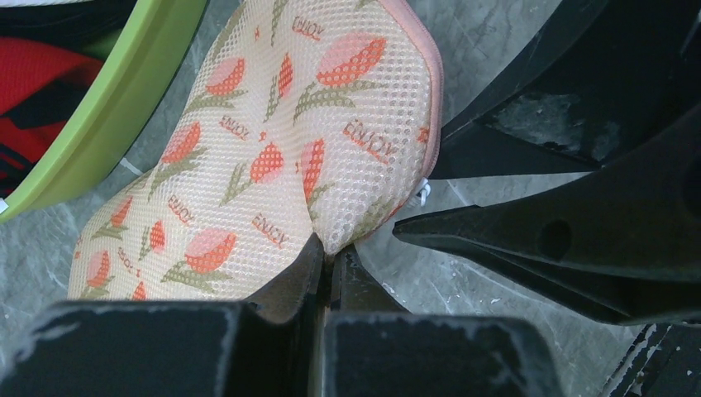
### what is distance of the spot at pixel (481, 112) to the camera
About 110 millimeters.

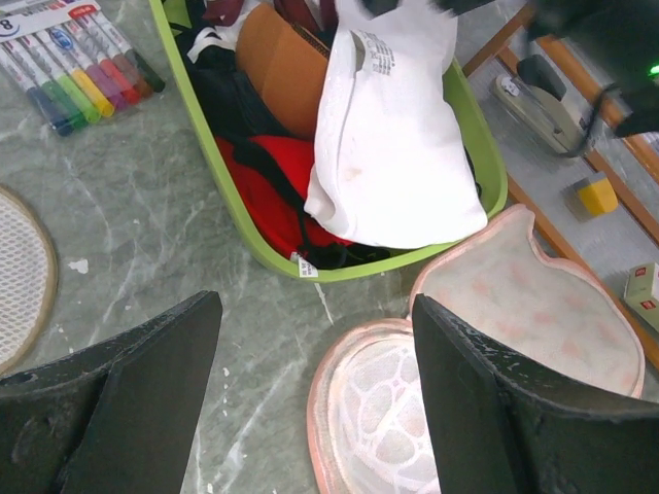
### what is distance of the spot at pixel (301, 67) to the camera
About 315 millimeters.

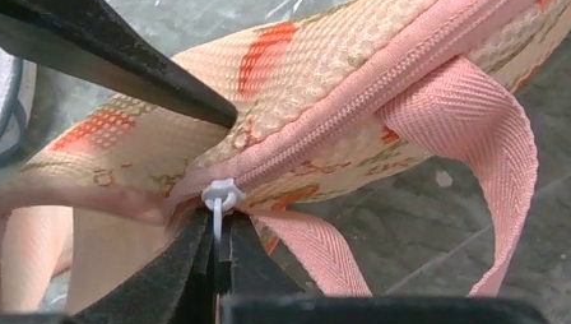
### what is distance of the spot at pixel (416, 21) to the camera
About 132 millimeters.

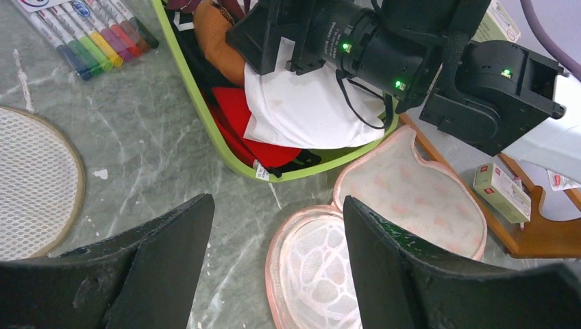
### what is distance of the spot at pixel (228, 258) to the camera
About 340 millimeters.

